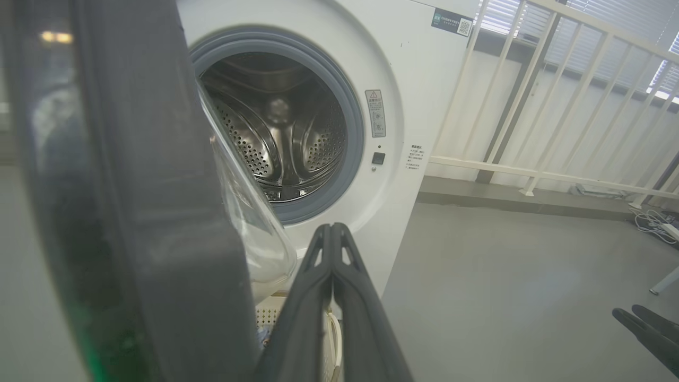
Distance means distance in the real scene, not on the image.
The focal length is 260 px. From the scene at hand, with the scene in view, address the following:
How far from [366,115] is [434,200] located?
1.116 m

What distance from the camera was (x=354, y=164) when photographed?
47.6 centimetres

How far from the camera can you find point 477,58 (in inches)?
49.90

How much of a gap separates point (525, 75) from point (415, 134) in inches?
48.65

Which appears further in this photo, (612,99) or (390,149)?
(612,99)

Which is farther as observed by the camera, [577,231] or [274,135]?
[577,231]

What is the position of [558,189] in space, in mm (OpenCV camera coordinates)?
(1416, 25, 1637)

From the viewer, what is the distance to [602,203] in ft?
5.251

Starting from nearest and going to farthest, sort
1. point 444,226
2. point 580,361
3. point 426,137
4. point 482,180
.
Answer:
point 426,137
point 580,361
point 444,226
point 482,180

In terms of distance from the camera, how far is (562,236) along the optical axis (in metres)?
1.311

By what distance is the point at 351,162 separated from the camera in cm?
47.4

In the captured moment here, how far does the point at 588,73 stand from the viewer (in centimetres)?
124.9

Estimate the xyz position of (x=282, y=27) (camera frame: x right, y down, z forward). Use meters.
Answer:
(-0.074, -0.215, 0.354)

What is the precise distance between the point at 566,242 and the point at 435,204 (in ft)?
2.145

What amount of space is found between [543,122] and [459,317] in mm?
1254

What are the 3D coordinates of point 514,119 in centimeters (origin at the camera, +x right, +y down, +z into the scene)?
(96.9, -36.3, 141.6)

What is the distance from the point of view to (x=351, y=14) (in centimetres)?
35.3

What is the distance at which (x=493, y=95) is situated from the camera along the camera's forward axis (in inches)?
54.14

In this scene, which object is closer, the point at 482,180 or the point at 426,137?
the point at 426,137

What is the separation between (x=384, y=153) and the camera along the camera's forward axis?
0.474 meters

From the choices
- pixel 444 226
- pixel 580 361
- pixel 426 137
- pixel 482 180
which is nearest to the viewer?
pixel 426 137

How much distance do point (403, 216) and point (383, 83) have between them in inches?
10.12

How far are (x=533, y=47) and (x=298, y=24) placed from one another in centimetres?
143.0
